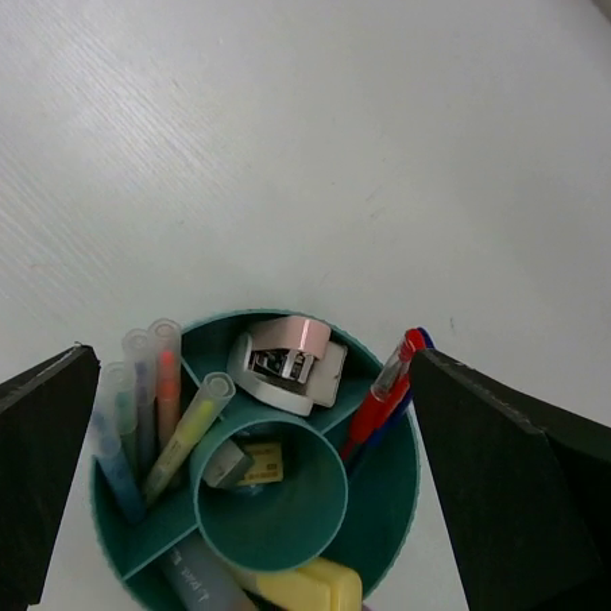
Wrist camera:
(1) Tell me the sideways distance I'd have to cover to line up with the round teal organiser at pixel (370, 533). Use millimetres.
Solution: 56 millimetres to the right
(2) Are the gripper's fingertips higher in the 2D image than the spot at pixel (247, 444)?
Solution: yes
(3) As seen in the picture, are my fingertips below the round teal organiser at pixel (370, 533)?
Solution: no
